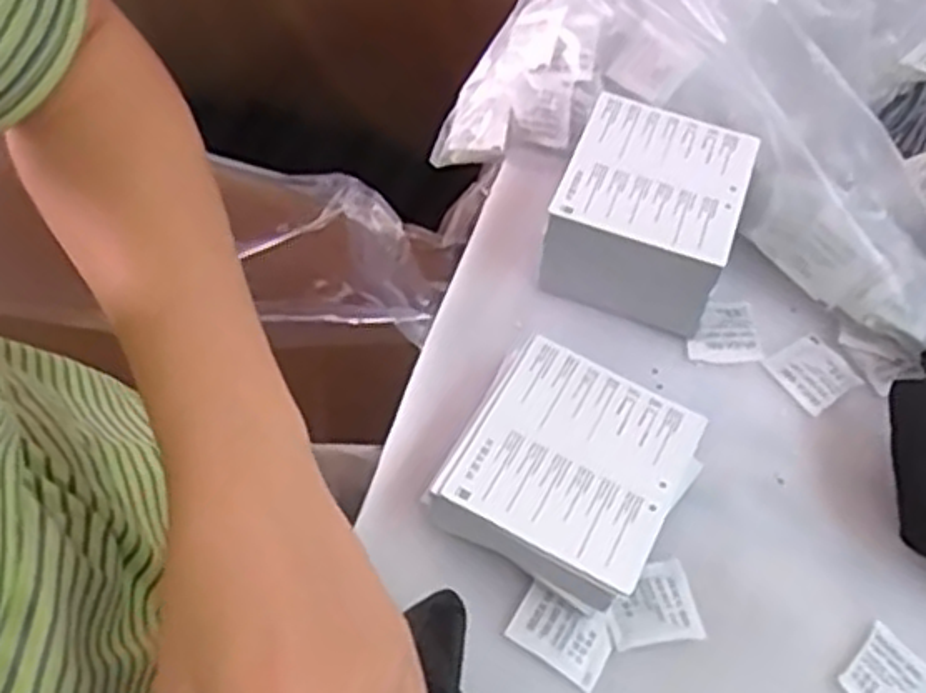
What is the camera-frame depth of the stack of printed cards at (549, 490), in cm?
44.8
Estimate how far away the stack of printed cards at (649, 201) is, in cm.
52.6
